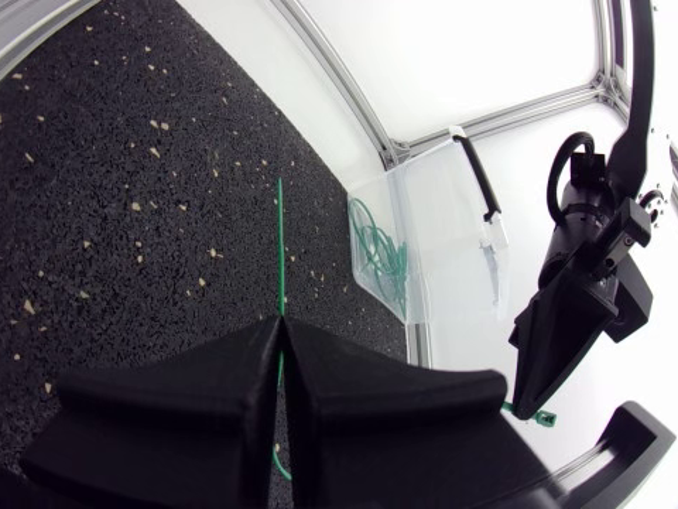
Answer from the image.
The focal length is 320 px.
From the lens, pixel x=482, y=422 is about 1.6 in away.
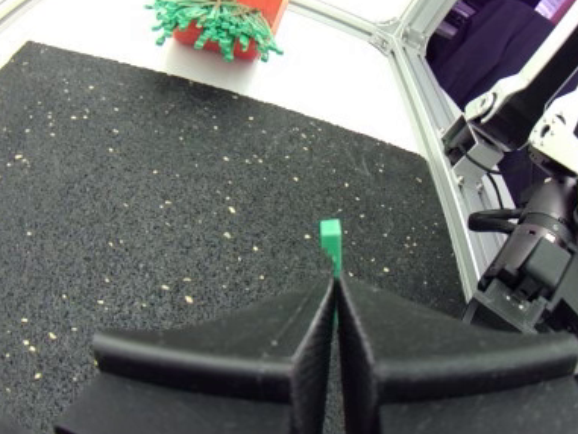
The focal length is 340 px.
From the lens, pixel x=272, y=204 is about 12.7 in away.
